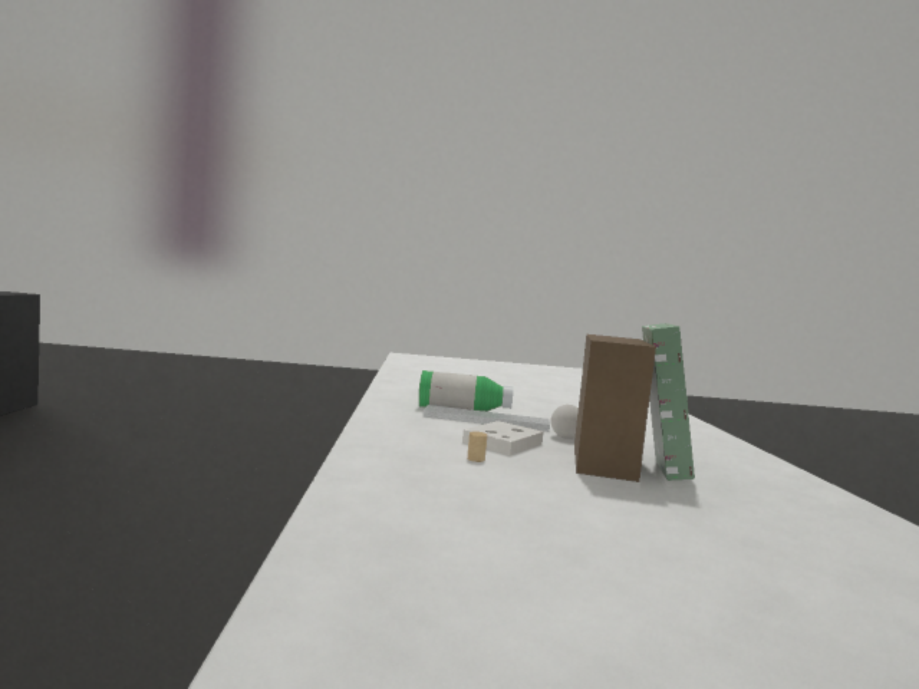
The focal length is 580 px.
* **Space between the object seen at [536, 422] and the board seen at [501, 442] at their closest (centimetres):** 4
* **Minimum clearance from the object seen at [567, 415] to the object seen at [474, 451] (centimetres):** 13
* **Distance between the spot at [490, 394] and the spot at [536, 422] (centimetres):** 8
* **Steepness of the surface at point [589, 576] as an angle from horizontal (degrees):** 0
